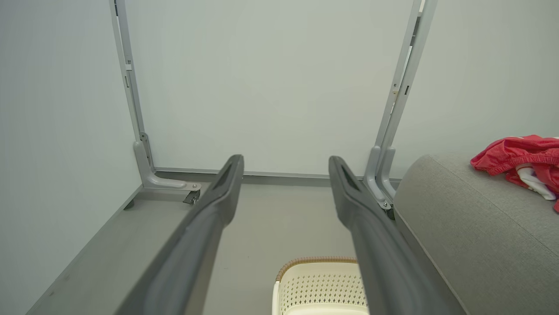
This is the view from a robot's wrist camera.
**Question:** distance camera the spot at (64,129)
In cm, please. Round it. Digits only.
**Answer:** 46

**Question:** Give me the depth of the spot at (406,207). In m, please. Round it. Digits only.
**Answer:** 0.68

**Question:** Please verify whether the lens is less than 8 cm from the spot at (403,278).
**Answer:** yes

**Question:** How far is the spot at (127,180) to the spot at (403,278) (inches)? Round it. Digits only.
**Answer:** 34

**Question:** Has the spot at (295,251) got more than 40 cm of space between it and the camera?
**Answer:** yes

